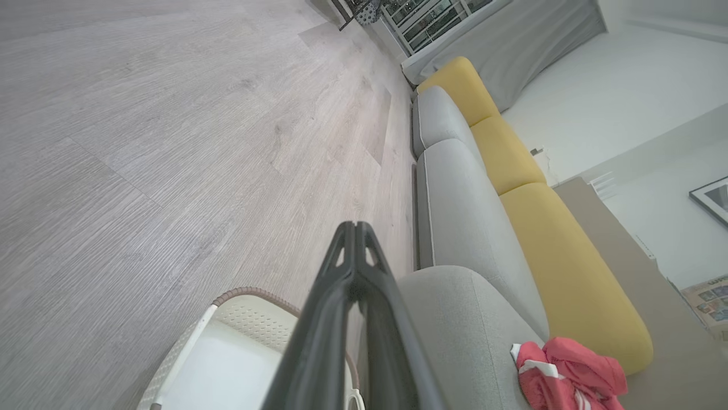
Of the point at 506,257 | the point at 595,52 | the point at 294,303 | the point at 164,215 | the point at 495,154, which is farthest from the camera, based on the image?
the point at 595,52

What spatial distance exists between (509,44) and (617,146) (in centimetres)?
174.0

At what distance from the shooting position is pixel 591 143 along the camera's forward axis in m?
2.136

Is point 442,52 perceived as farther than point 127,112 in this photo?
Yes

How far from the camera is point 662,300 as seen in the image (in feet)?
3.950

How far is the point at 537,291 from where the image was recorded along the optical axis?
1.238m

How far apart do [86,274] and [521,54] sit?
389.4cm

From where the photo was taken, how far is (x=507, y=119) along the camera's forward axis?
3.118 m

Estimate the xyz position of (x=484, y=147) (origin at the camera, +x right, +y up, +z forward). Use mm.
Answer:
(1080, 422, 2450)

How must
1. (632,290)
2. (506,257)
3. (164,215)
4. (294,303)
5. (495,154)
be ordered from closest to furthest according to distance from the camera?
(164,215) → (294,303) → (506,257) → (632,290) → (495,154)

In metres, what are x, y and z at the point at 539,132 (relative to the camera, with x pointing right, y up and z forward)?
(1.690, 0.596, 2.617)

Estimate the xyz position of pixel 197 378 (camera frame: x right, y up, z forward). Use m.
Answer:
(-0.237, -0.264, 0.391)

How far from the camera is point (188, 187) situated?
1.892 ft

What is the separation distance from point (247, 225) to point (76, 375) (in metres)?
0.366

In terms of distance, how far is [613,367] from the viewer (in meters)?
0.489

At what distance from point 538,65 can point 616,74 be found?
837 mm

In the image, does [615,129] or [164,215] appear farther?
[615,129]

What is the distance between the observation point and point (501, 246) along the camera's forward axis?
1064mm

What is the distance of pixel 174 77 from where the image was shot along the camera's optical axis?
0.679 metres

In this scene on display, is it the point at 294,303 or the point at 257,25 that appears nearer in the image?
the point at 294,303

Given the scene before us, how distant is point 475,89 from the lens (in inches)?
106.45

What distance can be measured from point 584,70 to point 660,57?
0.638 m

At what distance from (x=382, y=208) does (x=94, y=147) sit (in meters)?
0.951
